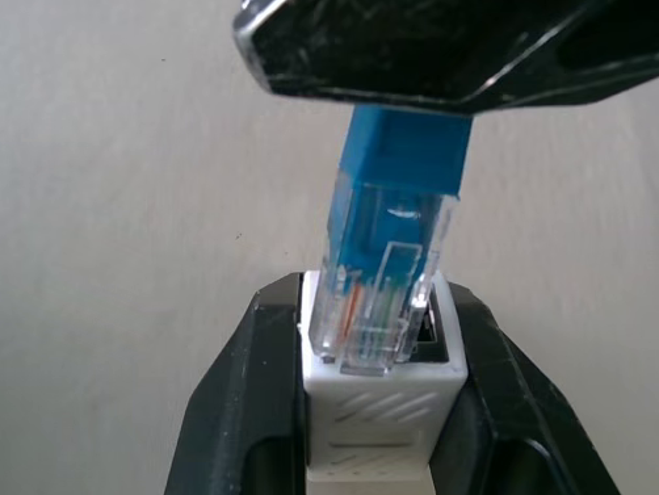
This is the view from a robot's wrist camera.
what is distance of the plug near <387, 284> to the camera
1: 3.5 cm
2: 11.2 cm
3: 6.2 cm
3
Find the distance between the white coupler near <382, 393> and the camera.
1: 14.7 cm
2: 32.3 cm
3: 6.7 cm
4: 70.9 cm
3
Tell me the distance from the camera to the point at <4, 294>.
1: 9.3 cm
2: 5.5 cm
1
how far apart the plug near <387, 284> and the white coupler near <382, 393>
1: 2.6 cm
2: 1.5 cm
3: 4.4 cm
2
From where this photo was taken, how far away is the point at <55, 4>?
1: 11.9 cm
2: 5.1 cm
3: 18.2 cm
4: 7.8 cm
1
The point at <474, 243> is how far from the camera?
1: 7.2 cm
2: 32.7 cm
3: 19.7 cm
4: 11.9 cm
4
